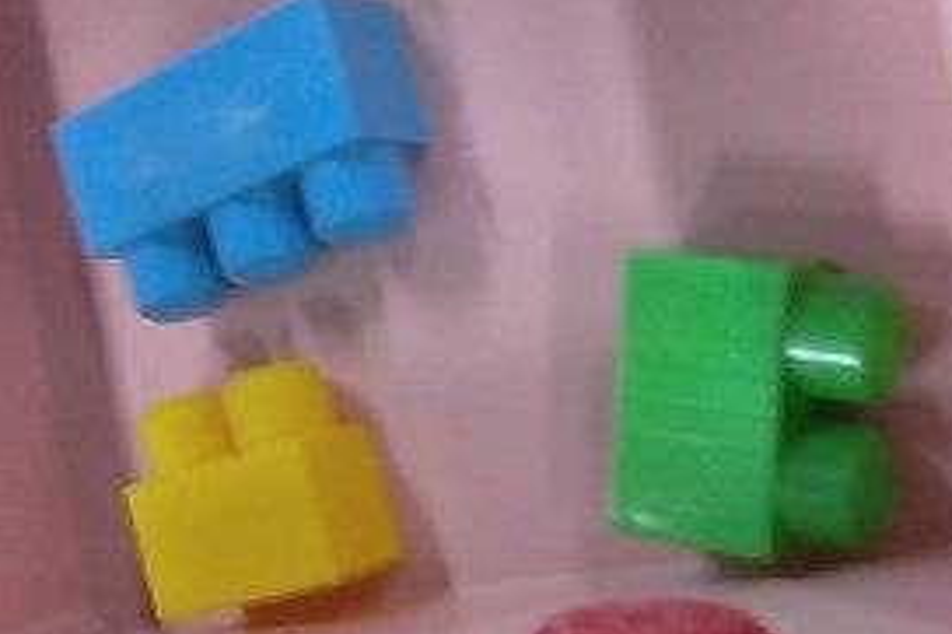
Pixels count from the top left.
<question>Sliding the yellow block seen at (260,509) toward the green block seen at (750,457)? Push it left or right, as the camera sees it?</question>
<answer>right</answer>
<question>Would the green block seen at (750,457) survive a crop that discards the left half of the image?</question>
<answer>yes</answer>
